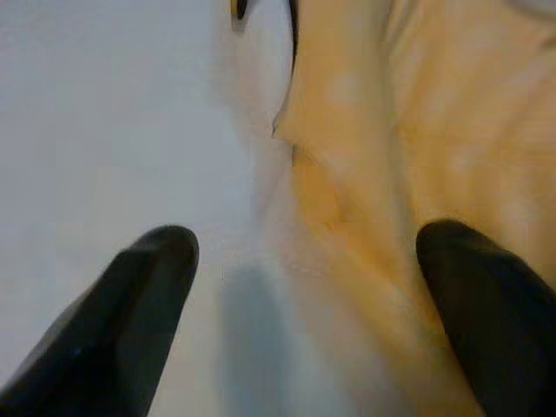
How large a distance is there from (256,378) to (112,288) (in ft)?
0.280

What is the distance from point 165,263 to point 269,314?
2.85 inches

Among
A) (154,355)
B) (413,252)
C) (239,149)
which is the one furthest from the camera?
(239,149)

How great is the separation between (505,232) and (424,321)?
41mm

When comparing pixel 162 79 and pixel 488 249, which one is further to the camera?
pixel 162 79

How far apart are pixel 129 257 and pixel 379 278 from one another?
67mm

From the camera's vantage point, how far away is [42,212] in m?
0.211

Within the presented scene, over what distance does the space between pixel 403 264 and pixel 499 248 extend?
0.079ft

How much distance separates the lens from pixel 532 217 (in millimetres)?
104

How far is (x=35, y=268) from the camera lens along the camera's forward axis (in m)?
0.189

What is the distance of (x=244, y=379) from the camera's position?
0.438 ft

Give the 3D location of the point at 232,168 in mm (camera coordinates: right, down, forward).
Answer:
(-25, -22, 188)

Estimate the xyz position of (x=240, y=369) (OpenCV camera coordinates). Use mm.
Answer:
(-15, 62, 135)

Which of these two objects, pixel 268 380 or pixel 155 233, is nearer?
pixel 155 233

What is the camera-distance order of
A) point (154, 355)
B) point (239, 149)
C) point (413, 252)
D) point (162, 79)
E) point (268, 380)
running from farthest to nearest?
point (162, 79) > point (239, 149) > point (268, 380) > point (413, 252) > point (154, 355)

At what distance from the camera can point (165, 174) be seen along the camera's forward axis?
0.200 m

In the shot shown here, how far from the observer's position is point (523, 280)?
0.219 feet

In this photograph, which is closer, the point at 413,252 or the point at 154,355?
the point at 154,355

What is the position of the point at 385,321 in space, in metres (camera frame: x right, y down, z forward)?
(0.030, 0.032, 0.100)

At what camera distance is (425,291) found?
0.300 ft

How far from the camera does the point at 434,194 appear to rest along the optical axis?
123mm

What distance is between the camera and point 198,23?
27.9 centimetres

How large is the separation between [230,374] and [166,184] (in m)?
0.107
